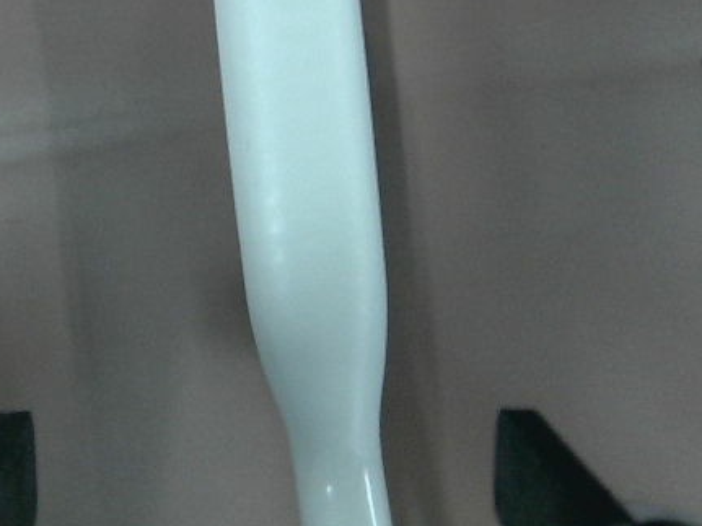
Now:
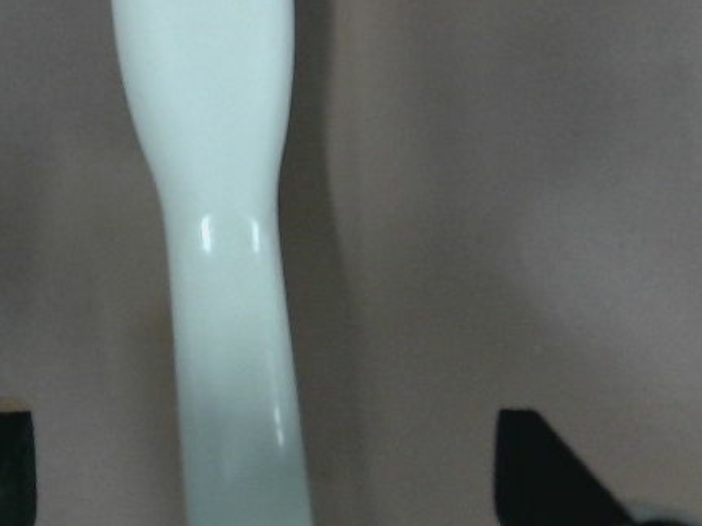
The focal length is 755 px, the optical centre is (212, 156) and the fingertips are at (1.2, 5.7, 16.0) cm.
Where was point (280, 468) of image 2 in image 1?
out of view
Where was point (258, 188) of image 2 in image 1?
[365, 435]
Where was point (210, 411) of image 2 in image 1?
out of view
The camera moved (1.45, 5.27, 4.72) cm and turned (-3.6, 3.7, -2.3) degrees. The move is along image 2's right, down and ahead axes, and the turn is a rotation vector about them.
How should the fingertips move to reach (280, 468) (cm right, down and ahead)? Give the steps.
In image 1: out of view, so can't triangulate
Depth ~ 15.5 cm
Right of the camera = (x - centre x) * depth / focal length = (280 - 212) * 15.5 / 755 = 1.4 cm
Down from the camera = (y - centre y) * depth / focal length = (468 - 156) * 15.5 / 755 = 6.4 cm
Offset = (right, down, depth) - fingertips = (1.4, 6.4, 15.5) - (1.2, 5.7, 16.0) = (0.2, 0.7, -0.5) cm
Would closing now pinch that exact spot? yes
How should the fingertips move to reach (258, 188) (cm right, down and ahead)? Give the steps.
In image 1: (365, 435)
Lens distortion: small
Corrected for the turn = (365, 435) rotated by (3.6, -3.7, 2.3) degrees = (302, 384)
Parallax in y = 384 - 188 = 196 px
Pixels from centre = 384 - 156 = 228 px
Depth = (focal length * move down - pixels from centre * move ahead) / parallax = (755 * 5.27 - 228 * 4.72) / 196 = (3978.85 - 1076.16) / 196 = 2902.69 / 196 = 14.8 cm
Right of the camera = (x - centre x) * depth / focal length = (258 - 212) * 14.8 / 755 = 0.9 cm
Down from the camera = (y - centre y) * depth / focal length = (188 - 156) * 14.8 / 755 = 0.6 cm
Offset = (right, down, depth) - fingertips = (0.9, 0.6, 14.8) - (1.2, 5.7, 16.0) = (-0.3, -5.1, -1.2) cm
Would closing now pinch that exact spot? no
